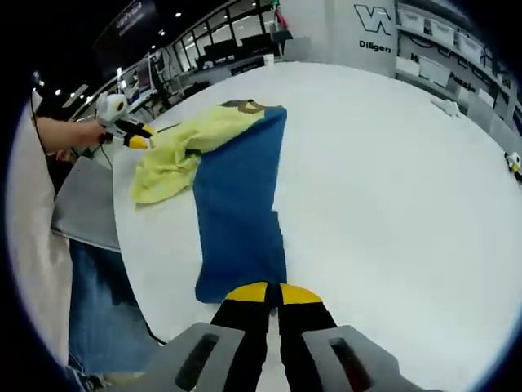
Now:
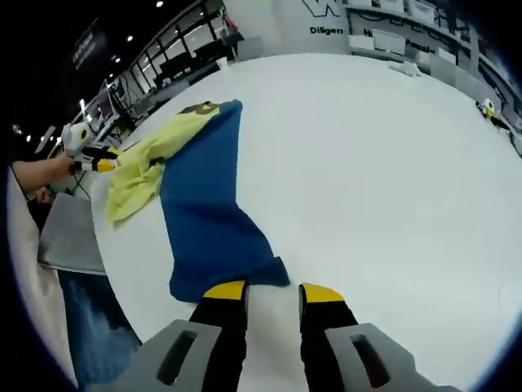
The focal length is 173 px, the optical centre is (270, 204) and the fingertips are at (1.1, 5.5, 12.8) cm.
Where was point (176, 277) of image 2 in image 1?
[201, 278]
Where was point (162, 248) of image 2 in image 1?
[190, 247]
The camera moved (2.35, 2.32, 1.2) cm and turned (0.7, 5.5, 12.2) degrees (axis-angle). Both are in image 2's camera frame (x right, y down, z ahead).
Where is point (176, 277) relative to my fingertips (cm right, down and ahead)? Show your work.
In image 1: (201, 278)
Lens distortion: too large to triangulate
Depth by eye ~ 14.6 cm
Right of the camera ~ -9.5 cm
Down from the camera ~ 7.4 cm
Offset = (right, down, depth) - fingertips = (-9.5, 7.4, 14.6) - (1.1, 5.5, 12.8) = (-10.6, 1.9, 1.8) cm
Would closing now pinch that exact spot? no
